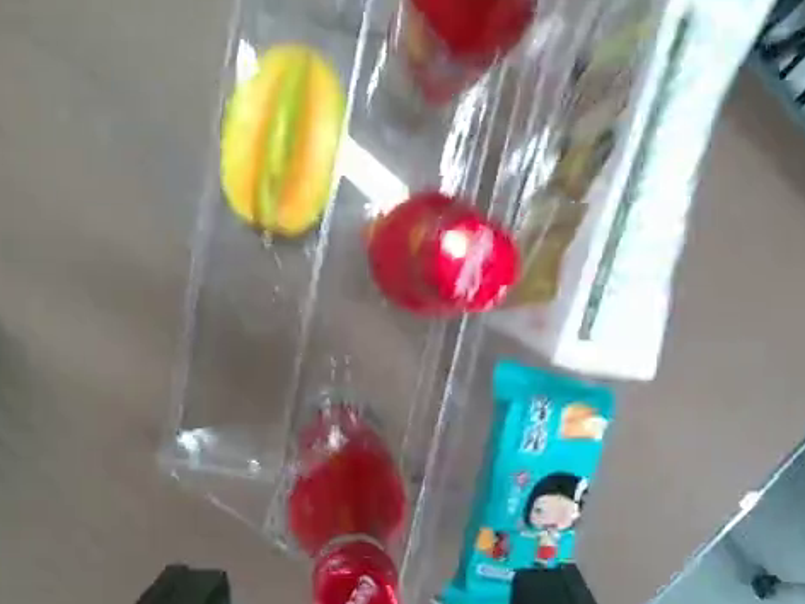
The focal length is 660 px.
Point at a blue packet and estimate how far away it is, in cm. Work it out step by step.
Location: (553, 418)
Opposite edges: (476, 485), (582, 511)
Span in the image = √((582 - 476)² + (511 - 485)²) = 109 px
Physical span ≈ 4.8 cm
Depth = focal length · physical span / span in the image = 660 · 4.8 / 109 = 29.1 cm
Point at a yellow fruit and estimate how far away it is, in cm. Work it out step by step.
Location: (283, 115)
Opposite edges: (263, 229), (297, 45)
Span in the image = √((297 - 263)² + (229 - 45)²) = 187 px
Physical span ≈ 10.4 cm
Depth = focal length · physical span / span in the image = 660 · 10.4 / 187 = 36.7 cm
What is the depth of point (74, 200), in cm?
41.1
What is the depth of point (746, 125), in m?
0.452
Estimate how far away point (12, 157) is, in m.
0.401
